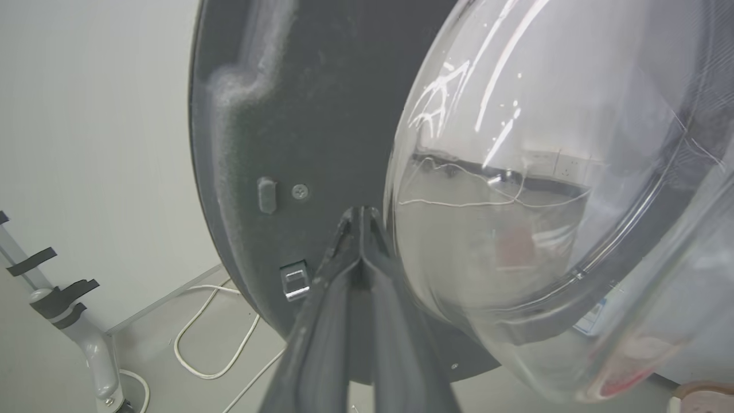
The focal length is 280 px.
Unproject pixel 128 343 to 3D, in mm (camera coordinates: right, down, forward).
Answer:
(-771, 470, 878)

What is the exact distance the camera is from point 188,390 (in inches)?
28.39

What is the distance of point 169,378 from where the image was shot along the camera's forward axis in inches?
29.93

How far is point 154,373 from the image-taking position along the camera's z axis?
77.9cm

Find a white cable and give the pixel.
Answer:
(213, 376)

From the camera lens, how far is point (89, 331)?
0.767 meters

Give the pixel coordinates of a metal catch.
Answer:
(293, 281)

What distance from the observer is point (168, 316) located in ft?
3.065

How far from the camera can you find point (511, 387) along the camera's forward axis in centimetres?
52.0

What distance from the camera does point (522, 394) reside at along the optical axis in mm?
507

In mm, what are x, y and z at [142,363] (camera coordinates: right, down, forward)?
(-668, 496, 811)

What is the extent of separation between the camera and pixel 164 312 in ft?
3.066
